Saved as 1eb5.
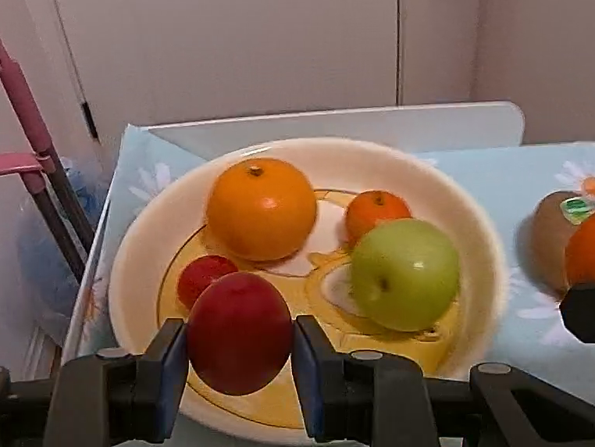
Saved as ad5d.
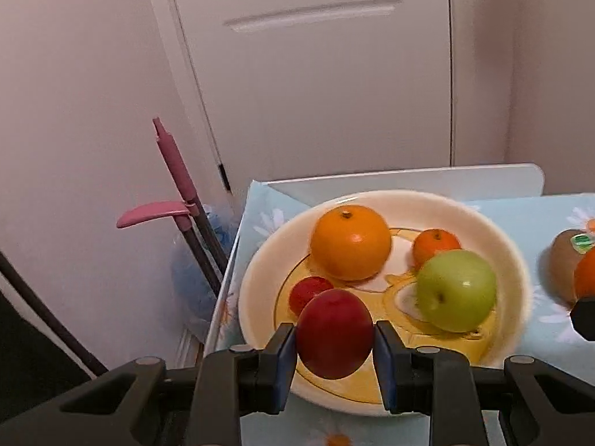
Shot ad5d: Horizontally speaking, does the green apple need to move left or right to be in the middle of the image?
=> left
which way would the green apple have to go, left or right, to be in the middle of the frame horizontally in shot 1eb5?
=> left
